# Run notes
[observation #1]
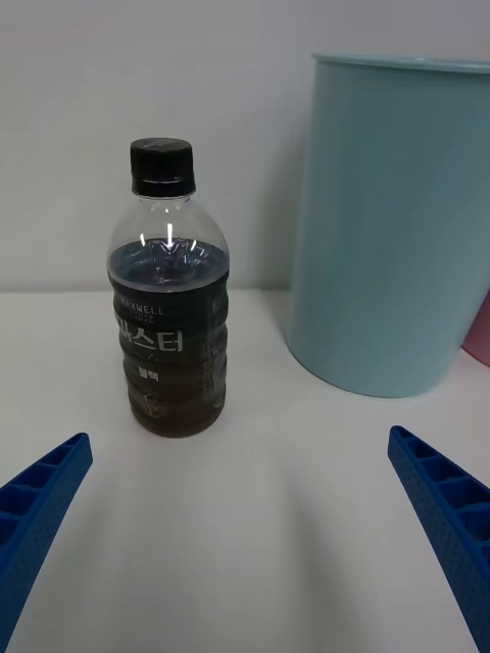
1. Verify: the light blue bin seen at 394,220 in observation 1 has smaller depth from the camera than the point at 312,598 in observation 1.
No
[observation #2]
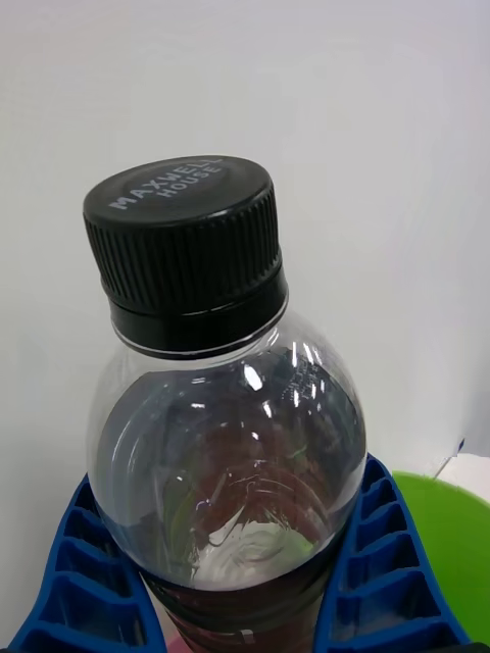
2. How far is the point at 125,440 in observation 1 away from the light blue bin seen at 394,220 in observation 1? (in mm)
Roughly 224 mm
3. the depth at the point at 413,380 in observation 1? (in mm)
Roughly 312 mm
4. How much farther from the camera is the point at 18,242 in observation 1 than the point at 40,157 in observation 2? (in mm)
243 mm
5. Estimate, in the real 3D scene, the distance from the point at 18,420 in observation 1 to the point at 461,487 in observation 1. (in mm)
Roughly 275 mm
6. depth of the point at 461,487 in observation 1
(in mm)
Roughly 113 mm
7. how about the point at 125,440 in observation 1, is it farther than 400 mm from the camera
No
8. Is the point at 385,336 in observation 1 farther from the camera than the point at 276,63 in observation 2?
Yes
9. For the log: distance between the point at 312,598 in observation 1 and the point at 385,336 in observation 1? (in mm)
Roughly 172 mm
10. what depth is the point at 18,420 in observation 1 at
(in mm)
Roughly 278 mm
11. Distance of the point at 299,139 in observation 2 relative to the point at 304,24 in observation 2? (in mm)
Roughly 65 mm
